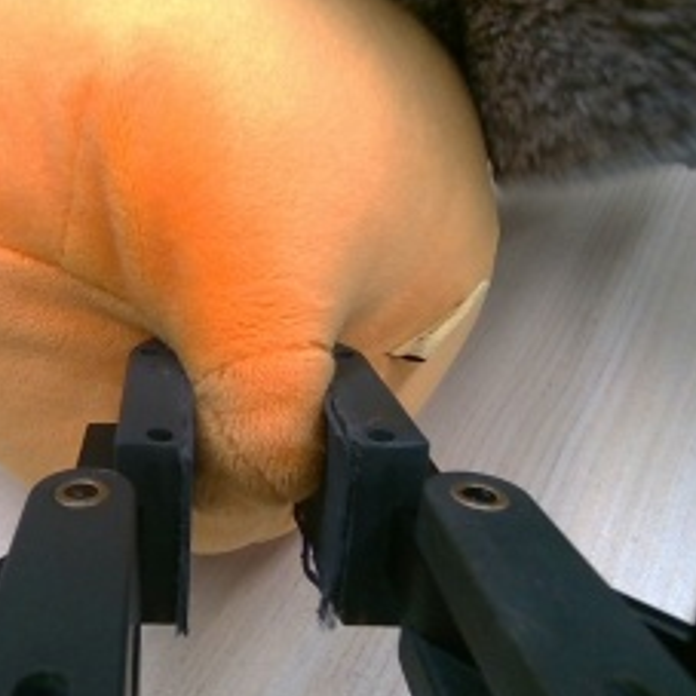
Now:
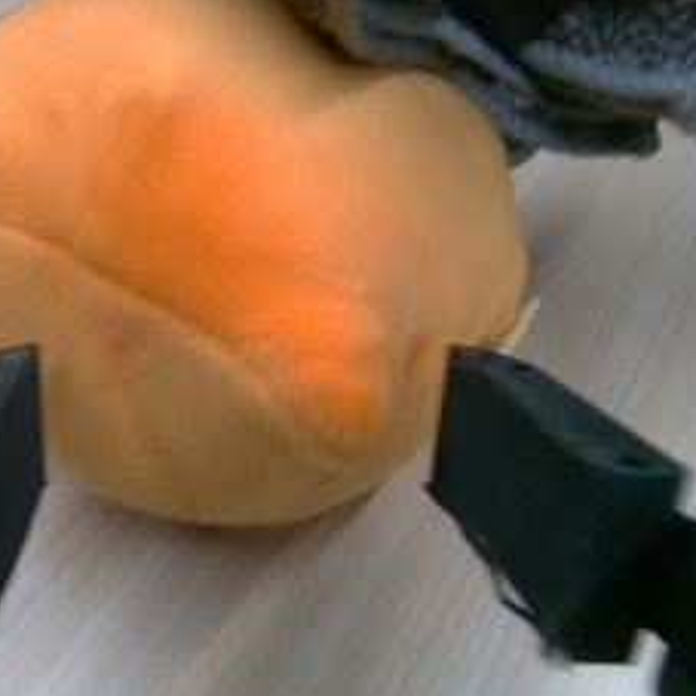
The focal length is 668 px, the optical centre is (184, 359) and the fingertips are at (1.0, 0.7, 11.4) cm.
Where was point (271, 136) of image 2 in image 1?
[233, 117]
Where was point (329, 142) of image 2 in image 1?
[296, 120]
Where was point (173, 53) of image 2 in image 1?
[120, 22]
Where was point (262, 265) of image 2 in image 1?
[229, 276]
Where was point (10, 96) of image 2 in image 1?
out of view
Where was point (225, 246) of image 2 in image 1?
[192, 256]
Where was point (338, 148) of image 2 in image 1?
[306, 127]
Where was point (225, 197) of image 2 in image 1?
[189, 198]
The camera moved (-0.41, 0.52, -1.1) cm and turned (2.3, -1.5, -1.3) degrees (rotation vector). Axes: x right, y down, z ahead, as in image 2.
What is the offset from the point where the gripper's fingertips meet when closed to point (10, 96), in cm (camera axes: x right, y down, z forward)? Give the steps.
Same point in image 1: out of view, so can't triangulate
Depth ~ 10.8 cm
Right of the camera = (x - centre x) * depth / focal length = (10 - 184) * 10.8 / 668 = -2.8 cm
Down from the camera = (y - centre y) * depth / focal length = (96 - 359) * 10.8 / 668 = -4.3 cm
Offset = (right, down, depth) - fingertips = (-2.8, -4.3, 10.8) - (1.0, 0.7, 11.4) = (-3.8, -5.0, -0.6) cm
Between the fingers? no
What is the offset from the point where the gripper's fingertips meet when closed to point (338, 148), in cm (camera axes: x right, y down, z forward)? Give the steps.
Same point in image 1: (306, 127)
Lens distortion: small
Corrected for the turn = (306, 127) rotated by (-2.3, 1.5, 1.3) degrees = (327, 159)
Disparity in x = 327 - 338 = -11 px
Pixels from centre = 327 - 184 = 143 px
Depth = (focal length * move right - pixels from centre * move ahead) / disparity = (668 * (-0.41) - 143 * (-1.1)) / (-11) = (-273.88 - (-157.3)) / (-11) = -116.58 / (-11) = 10.6 cm
Right of the camera = (x - centre x) * depth / focal length = (338 - 184) * 10.6 / 668 = 2.4 cm
Down from the camera = (y - centre y) * depth / focal length = (148 - 359) * 10.6 / 668 = -3.3 cm
Offset = (right, down, depth) - fingertips = (2.4, -3.3, 10.6) - (1.0, 0.7, 11.4) = (1.4, -4.0, -0.8) cm
Between the fingers? no
